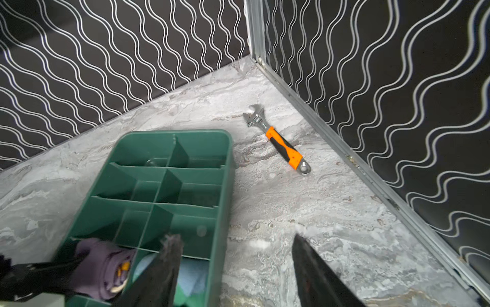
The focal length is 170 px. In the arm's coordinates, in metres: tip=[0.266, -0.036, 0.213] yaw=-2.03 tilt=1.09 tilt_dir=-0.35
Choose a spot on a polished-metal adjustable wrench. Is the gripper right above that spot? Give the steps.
Polished-metal adjustable wrench: at (256, 118)
Where the gripper would land: (261, 267)
Gap right in the picture ≈ 0.011 m (measured in the arm's xy plane; from this camera angle, the point appears left of the landing spot)
Gap up in the picture ≈ 0.262 m
Picture right, in the arm's axes = (cos(yaw), sin(yaw)) = (cos(-2.03), sin(-2.03)) = (-0.443, -0.896)
Picture up, in the arm's axes = (-sin(yaw), cos(yaw)) = (0.896, -0.443)
Move = gap right × picture right + gap up × picture up = 0.011 × (-0.443, -0.896) + 0.262 × (0.896, -0.443) = (0.230, -0.126) m
New position = tip + move = (0.266, -0.036) + (0.230, -0.126) = (0.496, -0.162) m
Distance to move = √(0.230² + (-0.126)²) = 0.262 m
Lined up (within 0.02 m)? 0.262 ≥ 0.02, so no
